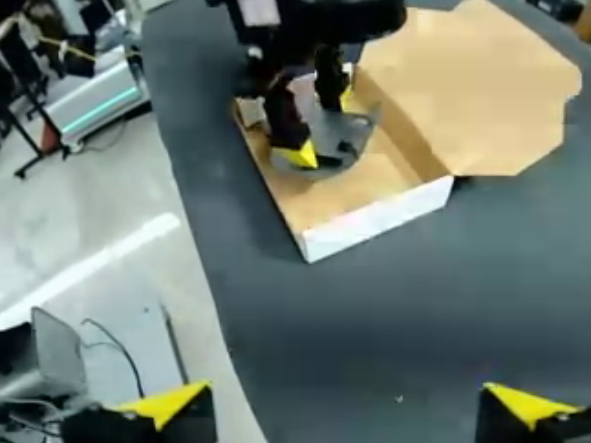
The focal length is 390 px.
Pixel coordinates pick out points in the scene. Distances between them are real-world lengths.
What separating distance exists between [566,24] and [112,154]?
2.819 meters

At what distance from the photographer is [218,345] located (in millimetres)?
1072

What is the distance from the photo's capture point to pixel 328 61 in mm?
299

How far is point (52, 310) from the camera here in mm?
1232

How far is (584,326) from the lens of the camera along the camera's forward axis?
0.259 meters

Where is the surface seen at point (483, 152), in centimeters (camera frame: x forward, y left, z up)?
(30.4, -16.4, 6.2)

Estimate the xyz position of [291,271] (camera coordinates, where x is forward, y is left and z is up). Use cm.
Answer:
(33.2, 0.3, -4.4)

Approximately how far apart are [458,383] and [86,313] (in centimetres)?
130.3

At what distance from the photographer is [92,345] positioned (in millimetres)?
1023

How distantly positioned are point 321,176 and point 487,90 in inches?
7.32

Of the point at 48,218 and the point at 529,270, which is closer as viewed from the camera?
the point at 529,270

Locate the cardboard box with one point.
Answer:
(370, 193)

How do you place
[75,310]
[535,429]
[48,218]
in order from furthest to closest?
[48,218], [75,310], [535,429]

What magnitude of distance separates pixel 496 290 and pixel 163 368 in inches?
36.45

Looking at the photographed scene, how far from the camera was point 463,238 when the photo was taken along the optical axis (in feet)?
1.067

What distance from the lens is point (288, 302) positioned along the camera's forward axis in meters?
0.317

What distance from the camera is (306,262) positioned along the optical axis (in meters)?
0.334

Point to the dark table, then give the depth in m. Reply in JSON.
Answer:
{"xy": [555, 321], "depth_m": 0.268}

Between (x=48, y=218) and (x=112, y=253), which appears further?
(x=48, y=218)
